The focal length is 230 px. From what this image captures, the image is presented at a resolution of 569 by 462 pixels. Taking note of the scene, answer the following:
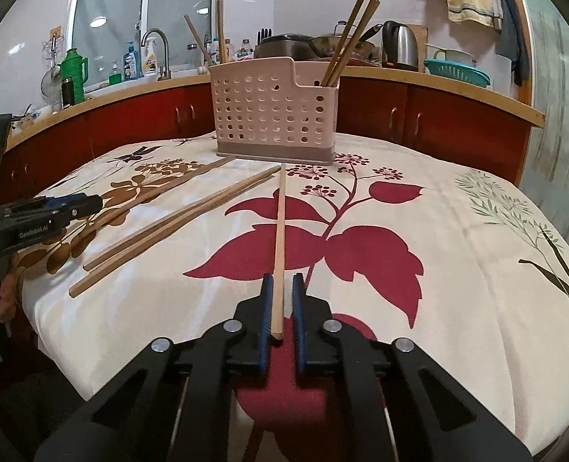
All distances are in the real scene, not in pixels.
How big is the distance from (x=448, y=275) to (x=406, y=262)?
35 millimetres

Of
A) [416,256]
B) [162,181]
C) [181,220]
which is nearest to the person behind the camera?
[416,256]

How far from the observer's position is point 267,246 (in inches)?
6.47

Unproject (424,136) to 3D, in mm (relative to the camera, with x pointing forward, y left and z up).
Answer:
(541, -403, 270)

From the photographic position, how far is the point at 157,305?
11.9cm

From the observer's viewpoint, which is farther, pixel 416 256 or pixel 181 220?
pixel 181 220

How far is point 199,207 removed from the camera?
20.4 centimetres

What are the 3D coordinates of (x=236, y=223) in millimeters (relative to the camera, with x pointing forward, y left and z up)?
(187, 39, 6)

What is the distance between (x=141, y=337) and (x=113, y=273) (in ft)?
0.219

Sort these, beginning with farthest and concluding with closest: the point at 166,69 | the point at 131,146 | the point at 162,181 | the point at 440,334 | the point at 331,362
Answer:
the point at 166,69, the point at 131,146, the point at 162,181, the point at 440,334, the point at 331,362

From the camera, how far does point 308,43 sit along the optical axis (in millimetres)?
847

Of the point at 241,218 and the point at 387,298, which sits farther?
the point at 241,218

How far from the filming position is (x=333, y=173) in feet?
0.911

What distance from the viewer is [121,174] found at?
312 millimetres

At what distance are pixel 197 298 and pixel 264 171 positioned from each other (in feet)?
0.604

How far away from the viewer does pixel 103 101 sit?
1.756 ft

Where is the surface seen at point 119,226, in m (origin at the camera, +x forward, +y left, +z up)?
(0.187, 0.163, 0.003)

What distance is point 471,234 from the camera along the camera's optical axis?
0.554ft

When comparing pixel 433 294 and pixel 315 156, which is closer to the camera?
pixel 433 294

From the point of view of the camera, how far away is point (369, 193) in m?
0.232

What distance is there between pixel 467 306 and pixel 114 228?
0.981 ft

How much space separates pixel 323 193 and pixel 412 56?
799 millimetres

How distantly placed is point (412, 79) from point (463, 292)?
2.055 feet
